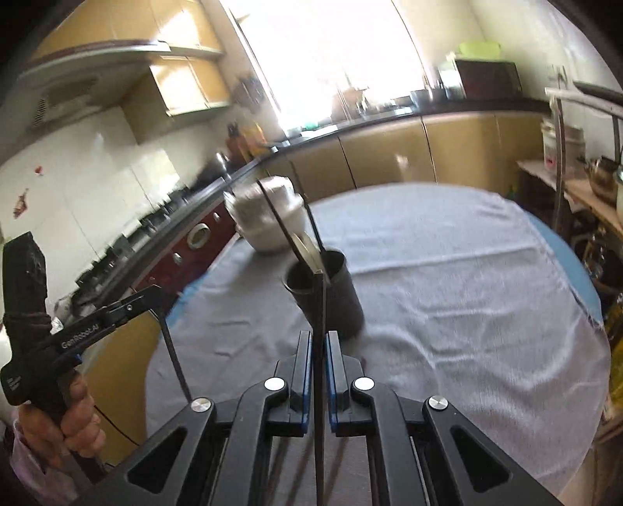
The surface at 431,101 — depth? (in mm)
1031
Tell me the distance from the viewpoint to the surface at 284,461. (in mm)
202
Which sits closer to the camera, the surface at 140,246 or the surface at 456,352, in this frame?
surface at 456,352
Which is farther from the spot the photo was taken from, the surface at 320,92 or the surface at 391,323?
surface at 320,92
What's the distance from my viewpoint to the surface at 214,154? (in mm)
1460
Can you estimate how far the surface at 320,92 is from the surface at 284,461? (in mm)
1640
